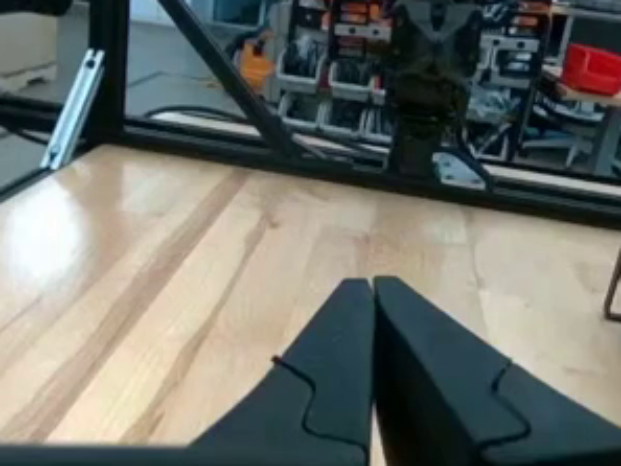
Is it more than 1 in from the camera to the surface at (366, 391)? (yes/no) Yes.
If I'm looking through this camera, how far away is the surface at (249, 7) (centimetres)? 468.3 cm.
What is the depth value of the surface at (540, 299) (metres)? 0.552 m.
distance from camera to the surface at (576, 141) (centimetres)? 316.2 cm.
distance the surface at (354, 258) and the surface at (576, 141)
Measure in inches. 113.6 in.
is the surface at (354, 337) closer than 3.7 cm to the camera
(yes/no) No.
